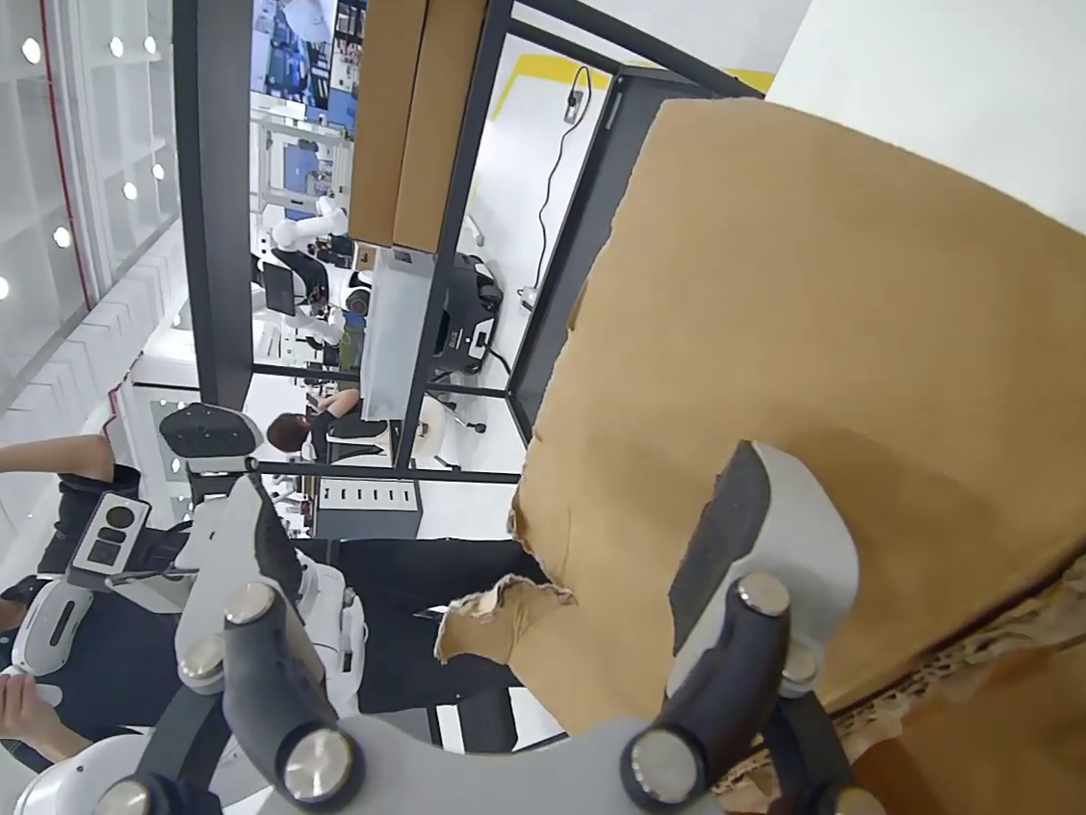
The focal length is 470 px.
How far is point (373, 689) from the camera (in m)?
0.93
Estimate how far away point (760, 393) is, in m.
0.12
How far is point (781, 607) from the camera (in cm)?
6.7
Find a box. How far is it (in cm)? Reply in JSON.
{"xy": [397, 2], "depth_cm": 47.9}
